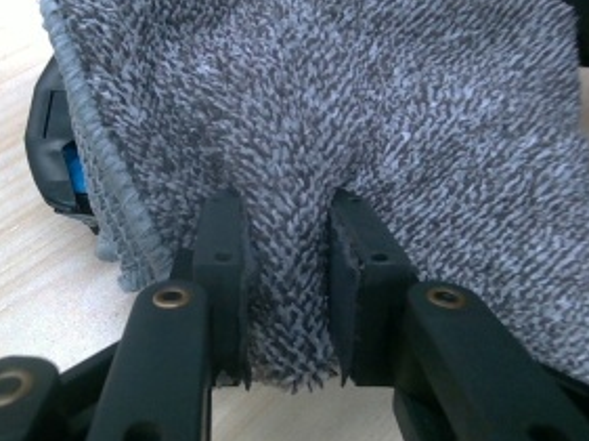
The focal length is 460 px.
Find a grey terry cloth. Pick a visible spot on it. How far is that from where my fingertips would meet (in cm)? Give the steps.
Where the fingertips would meet: at (278, 228), depth ≈ 11.4 cm
Grey terry cloth: at (273, 80), depth ≈ 10.0 cm
Ahead = object depth − fingertip depth = 10.0 − 11.4 = -1.4 cm
Right of the fingertips ≈ -0.2 cm
Down from the fingertips ≈ -3.3 cm
Straight-line distance = √(ahead² + right² + down²) = √((-1.4)² + (-0.2)² + (-3.3)²) = 3.6 cm
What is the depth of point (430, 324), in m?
0.063
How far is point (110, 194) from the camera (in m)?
0.098
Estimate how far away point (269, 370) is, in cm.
8.8
